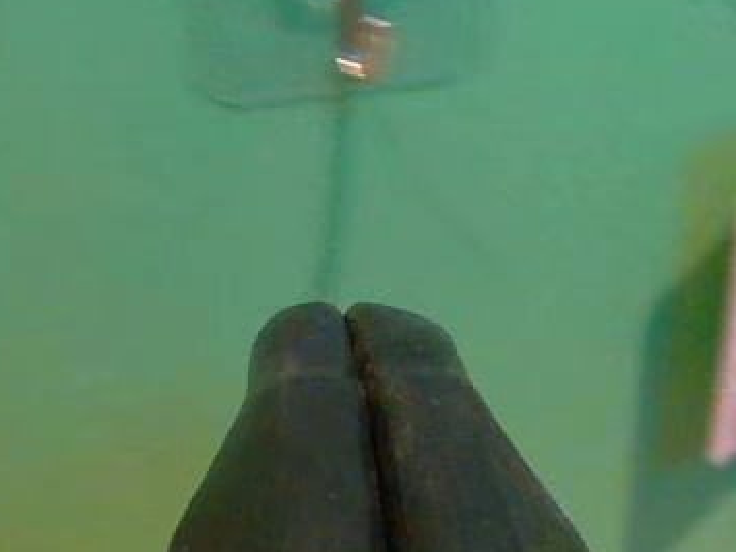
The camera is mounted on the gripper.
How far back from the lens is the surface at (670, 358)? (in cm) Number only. 20.1
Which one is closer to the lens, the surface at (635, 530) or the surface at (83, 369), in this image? surface at (83, 369)
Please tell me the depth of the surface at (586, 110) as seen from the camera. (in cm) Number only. 16.4
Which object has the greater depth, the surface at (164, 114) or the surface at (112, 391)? surface at (112, 391)
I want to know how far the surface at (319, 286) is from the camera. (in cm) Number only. 16.6
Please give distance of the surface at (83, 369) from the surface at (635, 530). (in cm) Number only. 14.7
